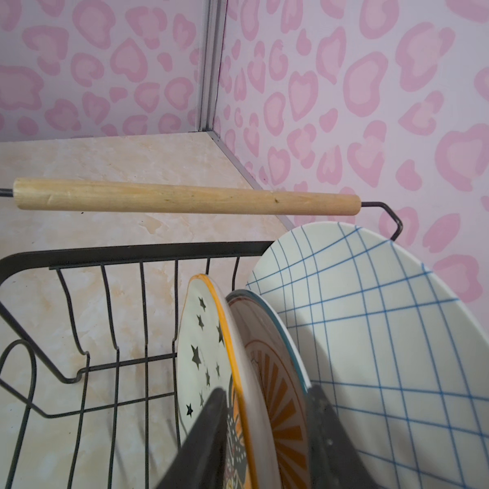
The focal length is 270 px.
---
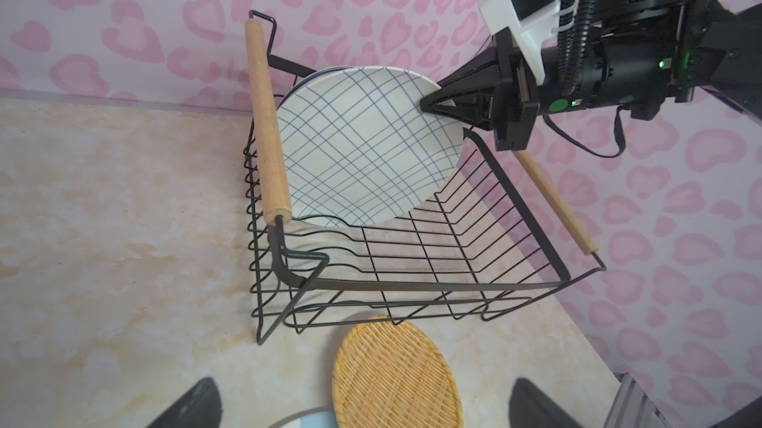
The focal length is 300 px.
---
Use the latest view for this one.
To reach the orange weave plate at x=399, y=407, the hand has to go right.
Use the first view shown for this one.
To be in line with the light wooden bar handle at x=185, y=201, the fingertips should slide 53 millimeters left.
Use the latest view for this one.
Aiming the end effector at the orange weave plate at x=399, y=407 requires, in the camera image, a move down.
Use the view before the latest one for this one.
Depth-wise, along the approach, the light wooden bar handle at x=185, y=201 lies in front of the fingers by 121 millimeters.
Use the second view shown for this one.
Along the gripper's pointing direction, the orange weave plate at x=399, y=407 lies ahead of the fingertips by 170 millimeters.
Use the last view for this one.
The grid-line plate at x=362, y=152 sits 303 millimeters from the gripper's fingertips.
